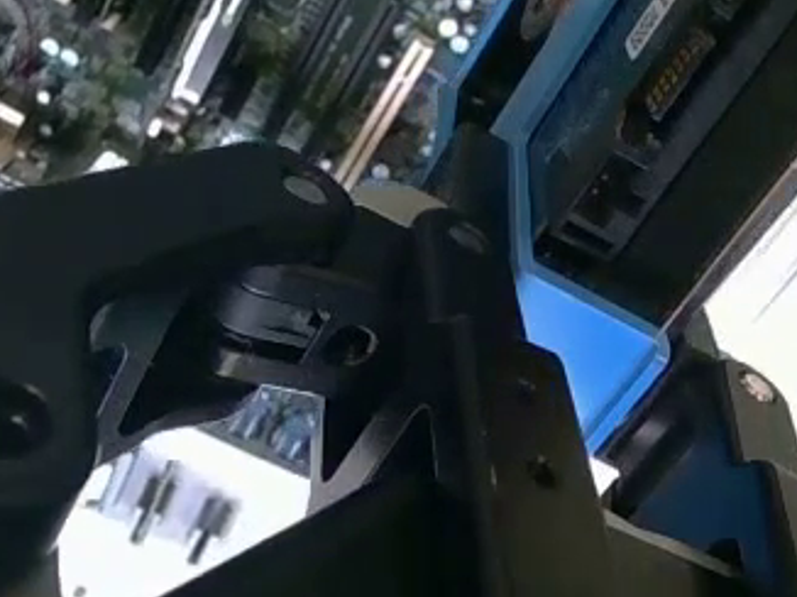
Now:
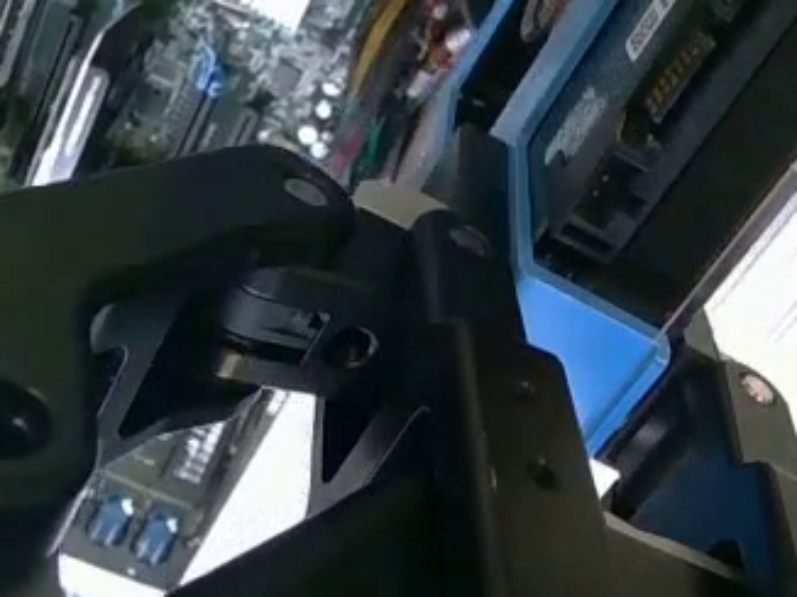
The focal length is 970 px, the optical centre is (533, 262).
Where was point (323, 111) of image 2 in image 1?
[465, 4]
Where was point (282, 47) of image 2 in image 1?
out of view
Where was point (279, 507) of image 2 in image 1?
hidden
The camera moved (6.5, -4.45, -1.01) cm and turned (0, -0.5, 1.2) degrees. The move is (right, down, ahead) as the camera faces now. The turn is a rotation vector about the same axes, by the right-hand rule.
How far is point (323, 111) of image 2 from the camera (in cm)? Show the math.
Same point in image 1: (465, 4)
Lens distortion: small
Without the rotation = (465, 4) rotated by (0, 0.5, -1.2) degrees = (468, 6)
Disparity in x = 468 − 323 = 145 px
Pixels from centre = 468 − 533 = -65 px
Depth = (focal length × move right − pixels from centre × move ahead) / disparity = (970 × 6.5 − (-65) × (-1.01)) / 145 = (6305 − 65.65) / 145 = 6239.35 / 145 = 43.0 cm
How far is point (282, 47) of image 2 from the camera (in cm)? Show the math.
Same point in image 1: out of view, so can't triangulate
Depth by eye ≈ 41.7 cm
